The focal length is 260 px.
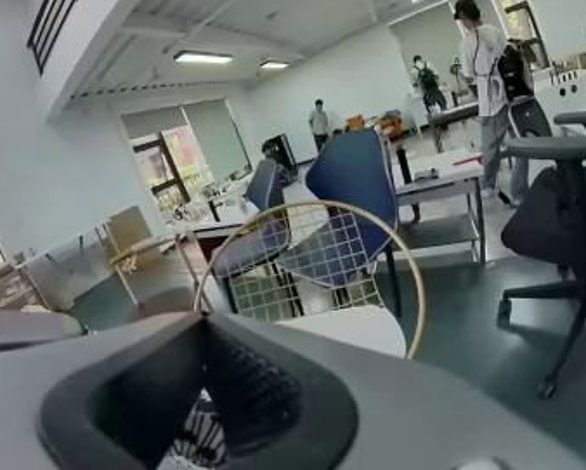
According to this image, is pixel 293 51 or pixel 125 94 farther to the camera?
pixel 293 51

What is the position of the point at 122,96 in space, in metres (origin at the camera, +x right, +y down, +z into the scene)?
(-2.628, -2.202, 3.164)

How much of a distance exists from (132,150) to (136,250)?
3.13 metres

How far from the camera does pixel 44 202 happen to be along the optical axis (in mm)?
2234

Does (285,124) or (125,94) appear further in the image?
(285,124)

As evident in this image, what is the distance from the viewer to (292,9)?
3.06 metres

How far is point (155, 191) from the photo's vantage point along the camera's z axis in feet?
12.93

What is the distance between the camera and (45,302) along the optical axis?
72.12 inches

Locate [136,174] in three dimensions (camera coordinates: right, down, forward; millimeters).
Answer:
(-2366, -892, 3429)

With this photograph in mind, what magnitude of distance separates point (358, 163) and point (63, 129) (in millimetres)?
3668

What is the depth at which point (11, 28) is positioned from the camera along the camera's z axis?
1.45 metres

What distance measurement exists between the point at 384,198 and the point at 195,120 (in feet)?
15.85

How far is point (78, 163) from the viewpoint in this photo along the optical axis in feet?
8.59

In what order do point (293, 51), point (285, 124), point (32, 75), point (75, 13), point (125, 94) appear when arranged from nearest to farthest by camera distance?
point (75, 13) < point (32, 75) < point (125, 94) < point (293, 51) < point (285, 124)

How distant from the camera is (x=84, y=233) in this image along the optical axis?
2499mm

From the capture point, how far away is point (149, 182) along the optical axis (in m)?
3.84

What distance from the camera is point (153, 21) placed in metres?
1.78

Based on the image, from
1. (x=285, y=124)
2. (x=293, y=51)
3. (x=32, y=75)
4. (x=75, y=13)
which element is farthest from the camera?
(x=285, y=124)

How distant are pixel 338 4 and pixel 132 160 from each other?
423.2 cm

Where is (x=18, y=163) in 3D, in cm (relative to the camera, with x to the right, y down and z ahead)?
(-321.2, -73.8, 191.4)

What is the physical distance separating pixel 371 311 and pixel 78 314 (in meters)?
2.77

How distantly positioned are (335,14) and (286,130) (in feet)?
8.66

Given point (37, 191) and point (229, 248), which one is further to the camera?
point (37, 191)
